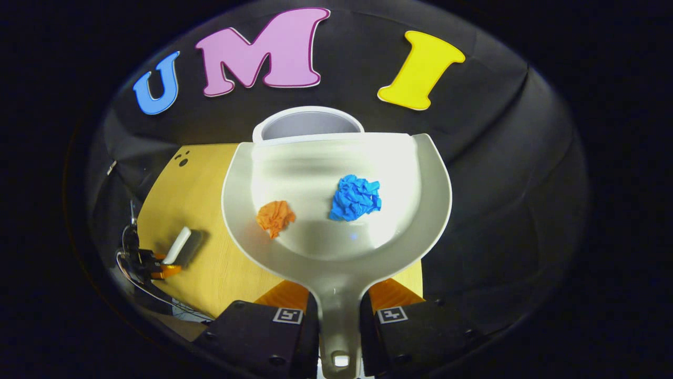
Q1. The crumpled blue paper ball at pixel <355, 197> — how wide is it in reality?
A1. 4.9 cm

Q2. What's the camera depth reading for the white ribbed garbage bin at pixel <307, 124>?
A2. 38.4 cm

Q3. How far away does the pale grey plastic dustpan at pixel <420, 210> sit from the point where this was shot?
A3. 15.1 cm

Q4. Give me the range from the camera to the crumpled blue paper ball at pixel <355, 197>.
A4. 16.2 cm

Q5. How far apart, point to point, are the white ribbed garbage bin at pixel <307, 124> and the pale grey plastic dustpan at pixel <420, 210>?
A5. 35.4 cm

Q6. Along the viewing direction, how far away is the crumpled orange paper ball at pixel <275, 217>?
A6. 16.5 cm

